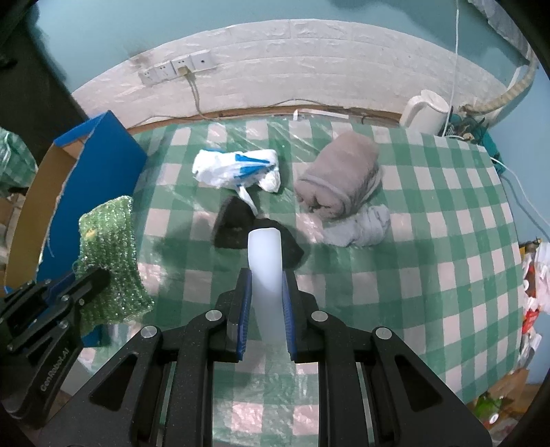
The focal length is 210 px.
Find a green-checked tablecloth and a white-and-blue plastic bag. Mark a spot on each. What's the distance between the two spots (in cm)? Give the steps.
Green-checked tablecloth: pixel (430, 275), depth ≈ 19.3 cm
White-and-blue plastic bag: pixel (237, 167), depth ≈ 21.1 cm
Offset in the image plane ≈ 25.6 cm
Depth offset = 21.1 - 19.3 = 1.8 cm
Straight-line distance = sqrt(offset in the image plane^2 + depth offset^2) = sqrt(25.6^2 + 1.8^2) = 25.7 cm
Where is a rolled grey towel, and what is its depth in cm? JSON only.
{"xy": [339, 175], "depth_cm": 18.8}
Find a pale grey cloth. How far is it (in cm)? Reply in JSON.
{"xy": [361, 227], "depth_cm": 20.3}
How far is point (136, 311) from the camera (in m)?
0.137
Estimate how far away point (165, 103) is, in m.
0.778
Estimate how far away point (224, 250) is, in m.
0.229
